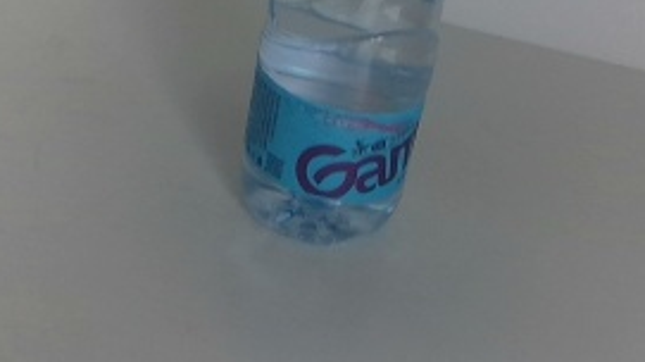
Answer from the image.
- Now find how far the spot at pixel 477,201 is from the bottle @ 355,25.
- 134mm.
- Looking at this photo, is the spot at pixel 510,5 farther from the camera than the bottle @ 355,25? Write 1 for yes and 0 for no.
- 1
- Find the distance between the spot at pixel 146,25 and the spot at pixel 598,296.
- 281mm.
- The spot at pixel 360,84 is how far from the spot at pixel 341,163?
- 30mm.
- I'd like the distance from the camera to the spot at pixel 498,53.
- 636mm.
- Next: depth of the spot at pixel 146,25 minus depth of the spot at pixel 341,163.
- 183mm.
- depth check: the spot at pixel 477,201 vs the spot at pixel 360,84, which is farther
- The spot at pixel 477,201.
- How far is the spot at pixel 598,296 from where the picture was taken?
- 431mm.
